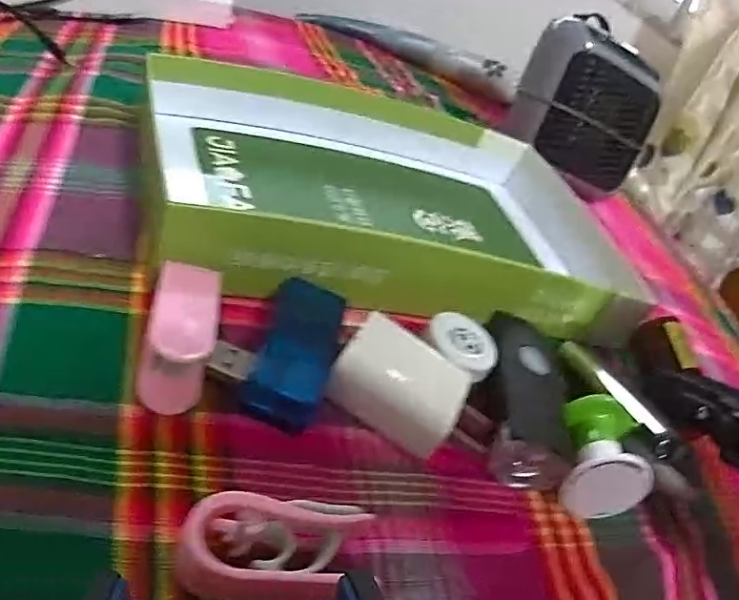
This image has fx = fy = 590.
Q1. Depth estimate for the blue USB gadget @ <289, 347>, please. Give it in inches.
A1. 6.6 in

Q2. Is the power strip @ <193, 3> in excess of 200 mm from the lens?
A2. yes

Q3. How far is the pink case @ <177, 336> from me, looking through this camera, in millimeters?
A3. 145 mm

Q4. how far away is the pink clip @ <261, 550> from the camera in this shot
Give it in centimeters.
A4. 12.6 cm

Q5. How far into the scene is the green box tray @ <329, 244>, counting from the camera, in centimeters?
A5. 19.3 cm

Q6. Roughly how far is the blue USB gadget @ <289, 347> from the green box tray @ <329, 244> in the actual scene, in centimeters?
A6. 4.2 cm

